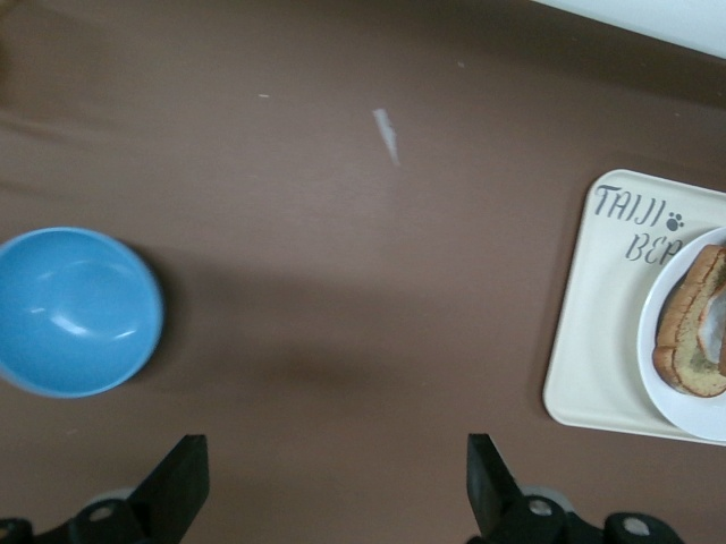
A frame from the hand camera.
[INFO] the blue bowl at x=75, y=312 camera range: 37.3 centimetres
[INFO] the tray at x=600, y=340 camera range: 45.5 centimetres
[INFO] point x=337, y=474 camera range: 43.6 centimetres
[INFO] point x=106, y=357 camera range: 37.7 centimetres
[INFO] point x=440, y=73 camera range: 40.8 centimetres
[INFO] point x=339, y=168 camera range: 40.6 centimetres
